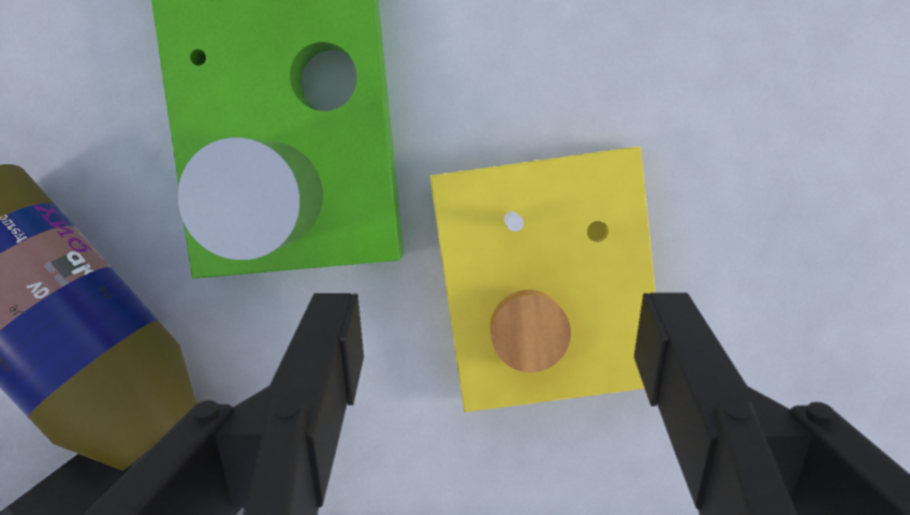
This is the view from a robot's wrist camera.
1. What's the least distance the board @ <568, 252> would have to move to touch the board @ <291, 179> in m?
0.012
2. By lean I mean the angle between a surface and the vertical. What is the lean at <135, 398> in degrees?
46
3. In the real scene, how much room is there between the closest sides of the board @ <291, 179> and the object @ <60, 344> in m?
0.017
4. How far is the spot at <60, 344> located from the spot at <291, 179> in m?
0.080
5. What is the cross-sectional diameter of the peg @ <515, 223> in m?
0.005
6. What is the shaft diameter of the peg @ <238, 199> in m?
0.032
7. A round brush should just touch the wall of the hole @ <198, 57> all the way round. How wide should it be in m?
0.005
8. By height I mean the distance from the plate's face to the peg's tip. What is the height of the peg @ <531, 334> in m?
0.009
